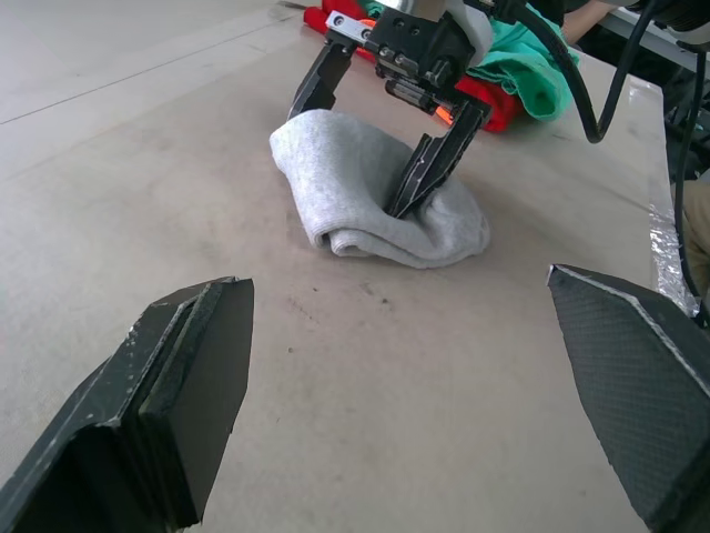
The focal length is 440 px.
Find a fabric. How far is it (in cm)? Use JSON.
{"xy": [341, 166], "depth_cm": 21.2}
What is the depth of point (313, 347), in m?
0.174
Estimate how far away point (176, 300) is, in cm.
7.7
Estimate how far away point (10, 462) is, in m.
0.123
